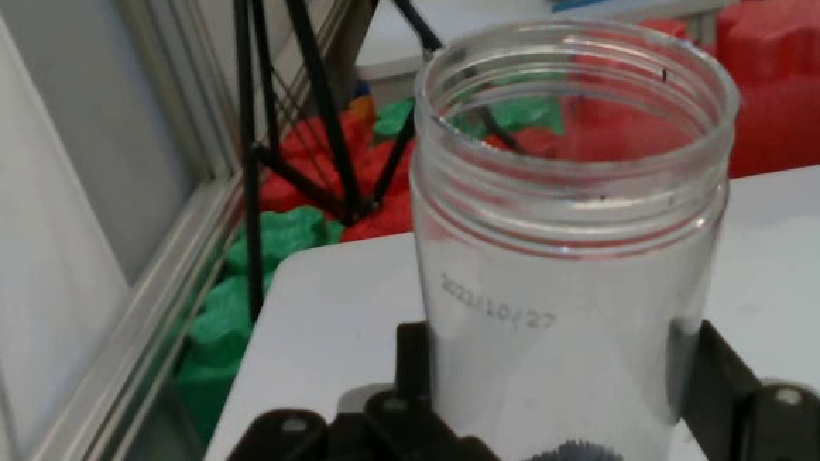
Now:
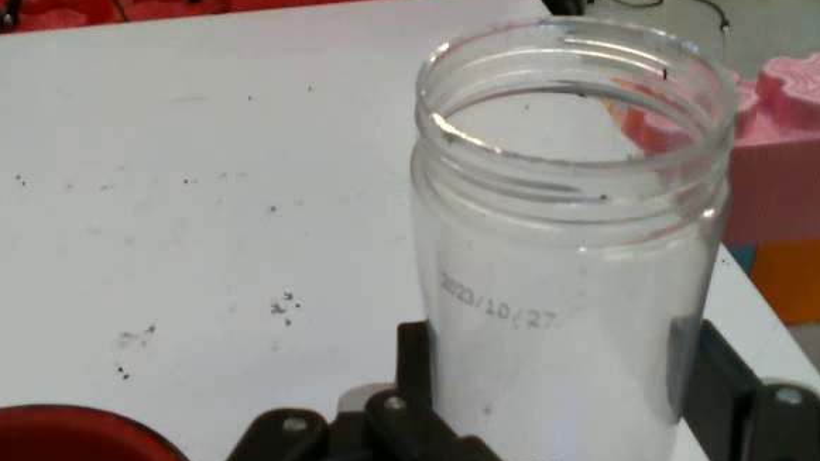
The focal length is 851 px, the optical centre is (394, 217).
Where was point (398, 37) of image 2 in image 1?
[762, 228]
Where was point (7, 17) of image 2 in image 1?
[375, 204]
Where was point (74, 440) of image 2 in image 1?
out of view
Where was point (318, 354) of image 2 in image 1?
out of view
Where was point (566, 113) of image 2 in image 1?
out of view
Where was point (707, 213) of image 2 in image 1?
moved
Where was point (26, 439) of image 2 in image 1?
out of view
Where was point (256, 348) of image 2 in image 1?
out of view
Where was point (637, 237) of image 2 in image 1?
moved
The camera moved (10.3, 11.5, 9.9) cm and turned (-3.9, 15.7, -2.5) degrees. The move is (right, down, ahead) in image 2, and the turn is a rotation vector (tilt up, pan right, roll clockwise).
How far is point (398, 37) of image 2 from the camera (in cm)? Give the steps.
Same point in image 1: (762, 228)
Lens distortion: small
Corrected for the turn = (762, 228) rotated by (3.9, -15.7, 2.5) degrees = (509, 181)
Disparity in y = 181 - 37 = 144 px
Pixels from centre = 181 - 217 = -36 px
Depth = (focal length * move down - pixels from centre * move ahead) / disparity = (851 * 11.5 - (-36) * 9.9) / 144 = (9786.5 - (-356.4)) / 144 = 10142.9 / 144 = 70.4 cm
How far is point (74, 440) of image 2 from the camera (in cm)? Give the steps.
Same point in image 1: out of view, so can't triangulate
Depth: about 30.1 cm
